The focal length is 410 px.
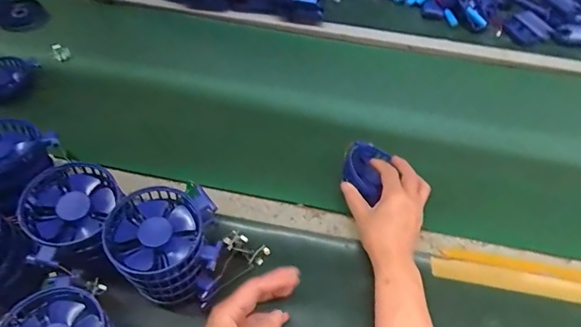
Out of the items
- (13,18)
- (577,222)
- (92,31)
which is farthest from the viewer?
(92,31)

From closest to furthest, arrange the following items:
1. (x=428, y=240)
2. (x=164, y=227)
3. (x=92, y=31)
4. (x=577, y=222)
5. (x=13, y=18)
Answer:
(x=164, y=227) → (x=428, y=240) → (x=577, y=222) → (x=13, y=18) → (x=92, y=31)

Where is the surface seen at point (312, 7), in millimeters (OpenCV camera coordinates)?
(43, -310, 807)

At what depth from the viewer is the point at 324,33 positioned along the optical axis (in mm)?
818

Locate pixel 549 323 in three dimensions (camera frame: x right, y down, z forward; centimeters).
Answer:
(29.9, 18.4, 46.7)

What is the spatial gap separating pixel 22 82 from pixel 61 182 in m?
0.365

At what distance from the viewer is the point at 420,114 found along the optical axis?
69.9 centimetres

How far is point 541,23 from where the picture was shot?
0.812 metres

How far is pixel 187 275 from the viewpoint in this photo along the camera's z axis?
1.337 ft

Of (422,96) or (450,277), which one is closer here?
(450,277)

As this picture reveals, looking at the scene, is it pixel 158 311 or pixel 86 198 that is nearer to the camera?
pixel 86 198

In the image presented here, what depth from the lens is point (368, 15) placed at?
834mm

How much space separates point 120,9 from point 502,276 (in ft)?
2.752

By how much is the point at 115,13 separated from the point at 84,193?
0.574 metres

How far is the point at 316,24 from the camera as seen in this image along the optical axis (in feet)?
2.678

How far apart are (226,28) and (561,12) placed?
0.692 m

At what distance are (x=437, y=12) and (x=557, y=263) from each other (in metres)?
0.547

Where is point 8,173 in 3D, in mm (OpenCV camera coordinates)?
(-293, 10, 421)

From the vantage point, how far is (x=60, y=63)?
27.50 inches

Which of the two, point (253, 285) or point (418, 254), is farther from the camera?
point (418, 254)

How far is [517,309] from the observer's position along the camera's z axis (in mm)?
478

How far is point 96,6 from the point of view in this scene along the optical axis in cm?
85.2

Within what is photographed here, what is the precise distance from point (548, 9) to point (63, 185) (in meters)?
0.946
